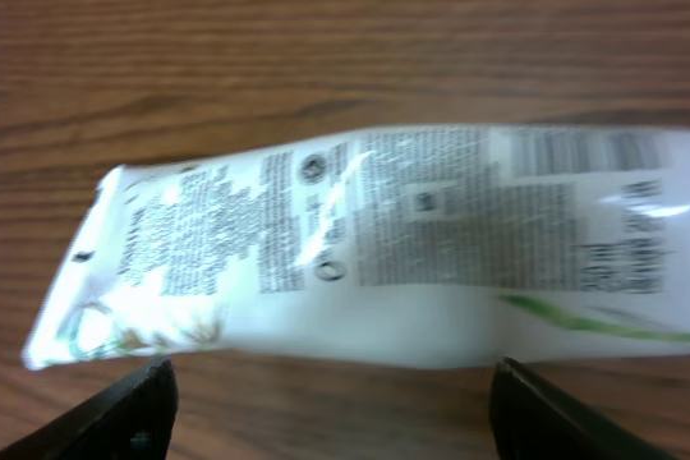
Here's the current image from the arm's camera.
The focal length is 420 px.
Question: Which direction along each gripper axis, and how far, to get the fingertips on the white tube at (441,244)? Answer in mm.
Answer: 30 millimetres right, 20 millimetres up, 30 millimetres forward

